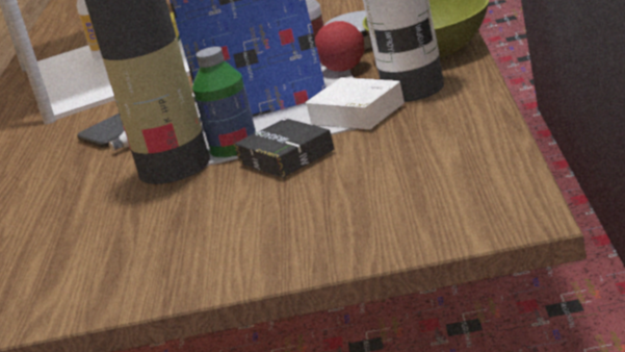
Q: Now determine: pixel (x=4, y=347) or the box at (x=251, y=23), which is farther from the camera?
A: The box at (x=251, y=23).
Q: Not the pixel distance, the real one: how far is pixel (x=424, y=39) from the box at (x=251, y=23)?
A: Approximately 0.21 m.
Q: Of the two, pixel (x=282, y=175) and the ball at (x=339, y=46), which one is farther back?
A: The ball at (x=339, y=46).
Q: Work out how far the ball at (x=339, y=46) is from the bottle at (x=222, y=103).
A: Approximately 0.23 m.
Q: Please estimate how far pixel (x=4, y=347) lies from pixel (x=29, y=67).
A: Approximately 0.61 m.
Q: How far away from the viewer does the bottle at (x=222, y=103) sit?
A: Approximately 1.34 m.
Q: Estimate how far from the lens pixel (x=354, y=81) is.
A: Approximately 1.42 m.
